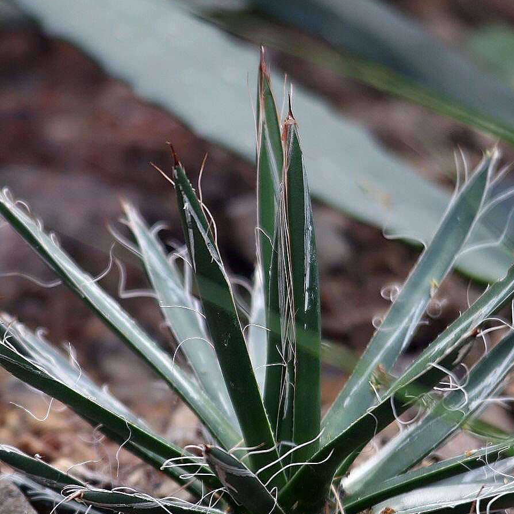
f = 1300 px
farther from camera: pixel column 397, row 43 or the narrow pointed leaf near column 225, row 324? The narrow pointed leaf near column 225, row 324.
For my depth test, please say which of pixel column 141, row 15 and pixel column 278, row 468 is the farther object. Pixel column 141, row 15.
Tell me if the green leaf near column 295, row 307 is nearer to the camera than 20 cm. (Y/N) N.
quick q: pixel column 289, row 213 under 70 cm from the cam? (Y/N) Y.
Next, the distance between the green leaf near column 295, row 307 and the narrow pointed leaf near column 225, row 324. 2.5 cm.
